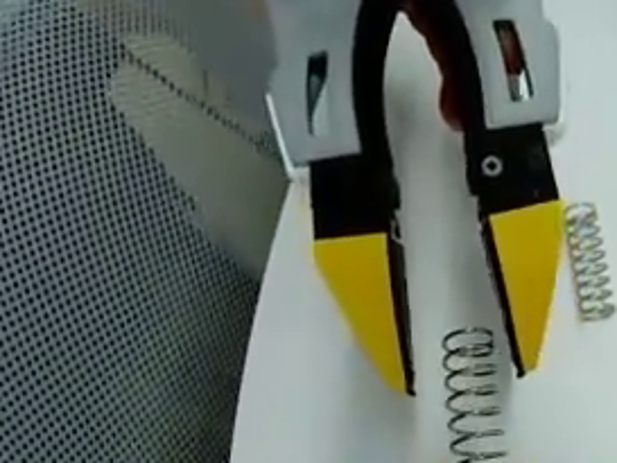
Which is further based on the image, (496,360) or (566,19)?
(566,19)

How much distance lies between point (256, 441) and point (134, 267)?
0.320ft

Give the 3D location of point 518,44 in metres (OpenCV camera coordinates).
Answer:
(0.056, -0.055, 0.119)

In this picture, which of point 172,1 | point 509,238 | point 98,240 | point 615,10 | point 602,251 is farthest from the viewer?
point 615,10

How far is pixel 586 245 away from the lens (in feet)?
0.614

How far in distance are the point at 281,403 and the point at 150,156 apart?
132 millimetres

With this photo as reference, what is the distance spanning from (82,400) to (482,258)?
19.1 cm

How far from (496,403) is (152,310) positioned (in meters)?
0.163

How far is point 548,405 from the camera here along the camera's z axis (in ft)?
0.531

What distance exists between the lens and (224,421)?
0.808ft

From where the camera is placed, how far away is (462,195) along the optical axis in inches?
8.73

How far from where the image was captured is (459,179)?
227 millimetres

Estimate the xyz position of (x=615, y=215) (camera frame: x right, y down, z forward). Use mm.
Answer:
(142, -9, 190)

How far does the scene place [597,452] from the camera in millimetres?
145

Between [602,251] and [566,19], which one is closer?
[602,251]

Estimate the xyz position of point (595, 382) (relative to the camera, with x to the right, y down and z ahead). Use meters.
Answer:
(0.112, 0.061, 0.159)

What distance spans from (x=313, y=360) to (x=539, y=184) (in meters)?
0.129

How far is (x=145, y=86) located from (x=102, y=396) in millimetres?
144

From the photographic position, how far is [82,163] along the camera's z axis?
0.654 feet

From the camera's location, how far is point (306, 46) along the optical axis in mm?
135

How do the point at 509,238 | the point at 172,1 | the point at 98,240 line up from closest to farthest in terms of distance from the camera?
the point at 509,238 → the point at 98,240 → the point at 172,1

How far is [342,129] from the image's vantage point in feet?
0.428
